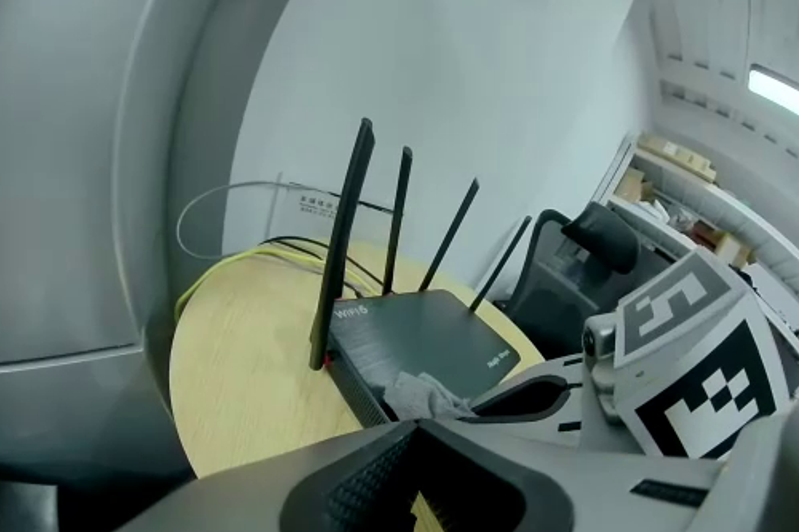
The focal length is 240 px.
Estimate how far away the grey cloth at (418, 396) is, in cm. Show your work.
Real size ≈ 5.8 cm
Opposite edges: (384, 396), (456, 396)
Size in the image = 456 - 384 = 72 px
Depth = focal length × real size / size in the image = 240 × 5.8 / 72 = 19.3 cm
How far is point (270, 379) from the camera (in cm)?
19.6
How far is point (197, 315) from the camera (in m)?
0.20
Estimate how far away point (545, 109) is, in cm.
62.3
